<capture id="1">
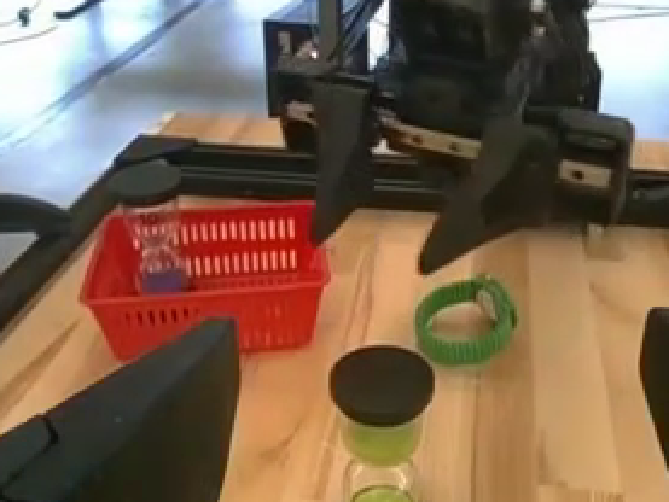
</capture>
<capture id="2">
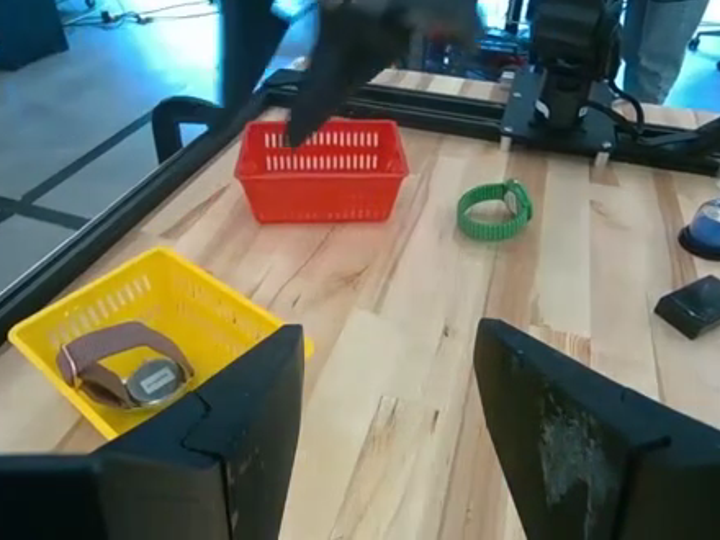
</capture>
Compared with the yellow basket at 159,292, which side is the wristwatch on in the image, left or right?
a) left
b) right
b
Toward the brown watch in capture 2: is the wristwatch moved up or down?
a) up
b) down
b
